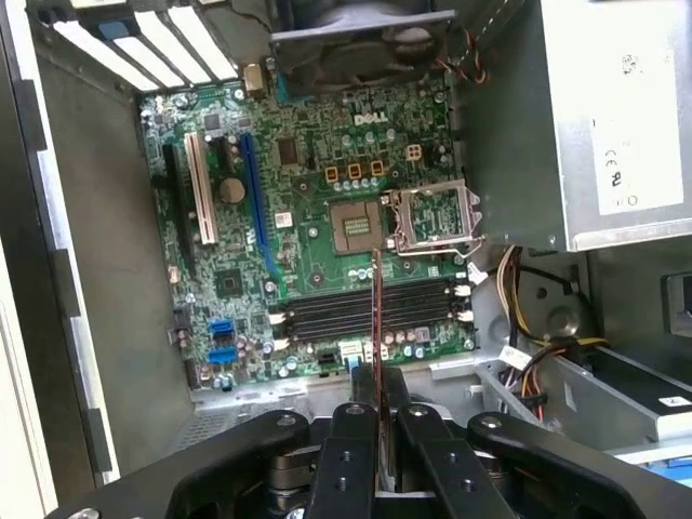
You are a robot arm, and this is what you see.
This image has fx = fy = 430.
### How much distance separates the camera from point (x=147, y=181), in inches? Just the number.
13.5

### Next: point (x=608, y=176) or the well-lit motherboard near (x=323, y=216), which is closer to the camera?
point (x=608, y=176)

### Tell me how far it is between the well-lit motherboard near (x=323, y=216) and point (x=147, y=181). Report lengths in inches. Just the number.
5.7

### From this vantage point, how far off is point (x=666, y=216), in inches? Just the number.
8.3

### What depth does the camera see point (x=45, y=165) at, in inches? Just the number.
7.6

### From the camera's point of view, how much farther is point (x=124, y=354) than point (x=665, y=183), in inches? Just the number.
2.5

